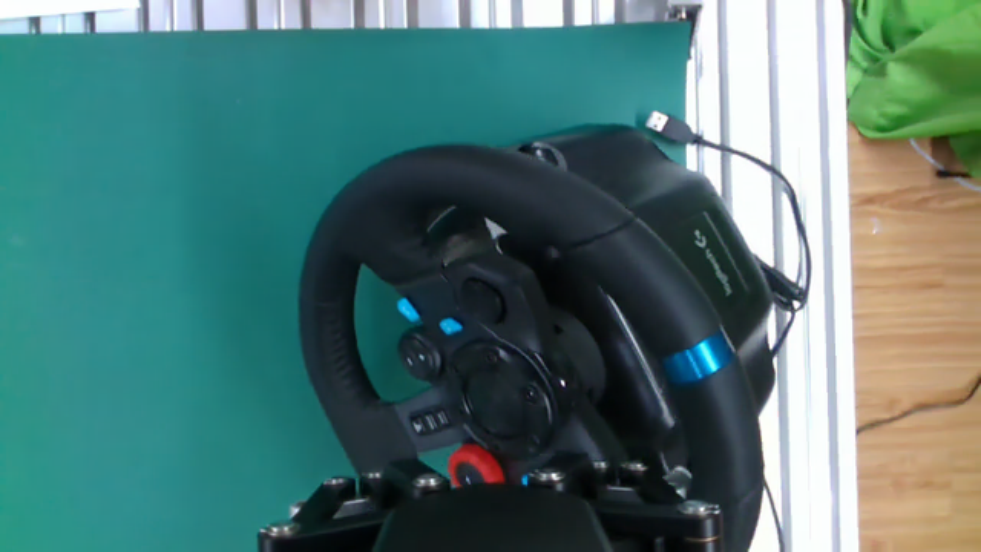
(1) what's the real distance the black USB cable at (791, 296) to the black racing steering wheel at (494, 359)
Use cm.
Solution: 28.5 centimetres
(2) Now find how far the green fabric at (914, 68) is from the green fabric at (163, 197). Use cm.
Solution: 136.5 centimetres
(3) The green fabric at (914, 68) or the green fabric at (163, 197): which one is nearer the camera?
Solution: the green fabric at (163, 197)
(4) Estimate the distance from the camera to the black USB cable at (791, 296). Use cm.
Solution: 52.9 centimetres
